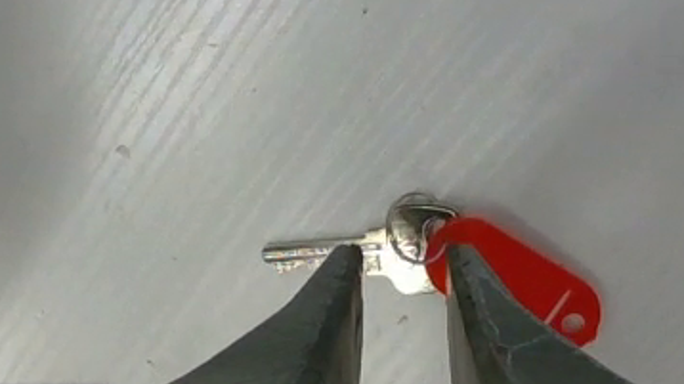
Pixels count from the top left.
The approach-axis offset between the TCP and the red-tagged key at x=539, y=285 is 1.6 cm.
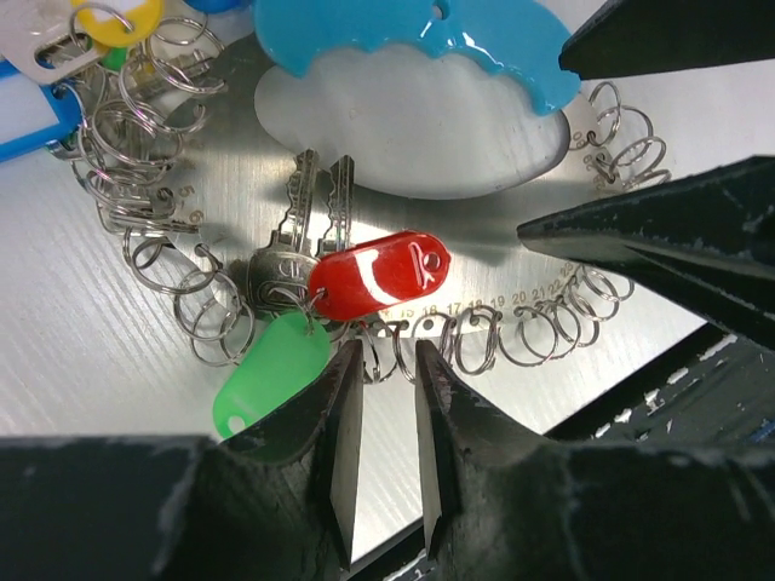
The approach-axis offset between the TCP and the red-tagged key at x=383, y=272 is 2.2 cm.
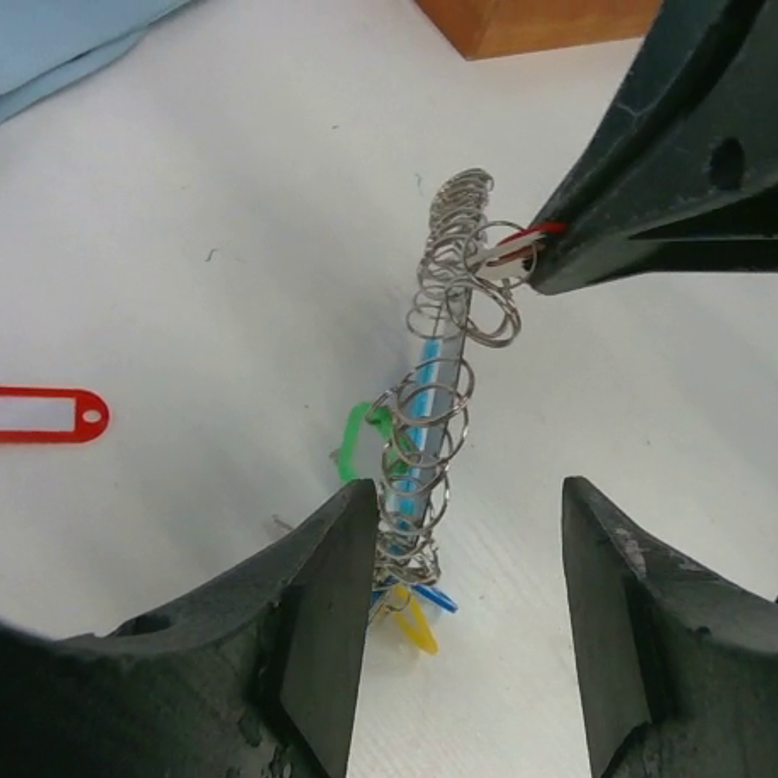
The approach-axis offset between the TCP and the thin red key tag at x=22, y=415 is 7.1 cm.
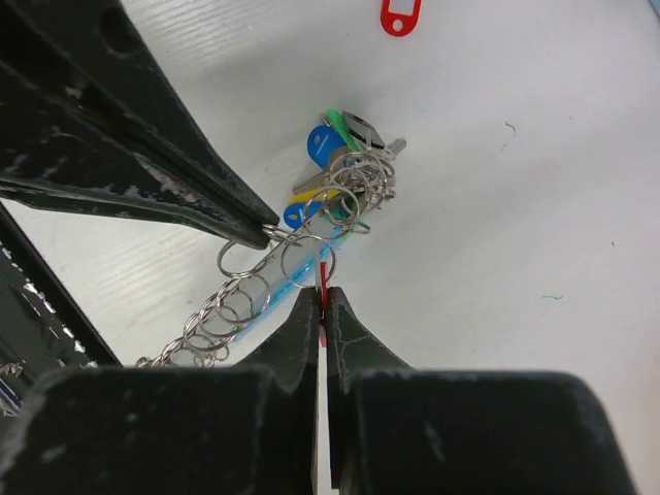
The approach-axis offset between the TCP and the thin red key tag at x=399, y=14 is 16.6 cm.
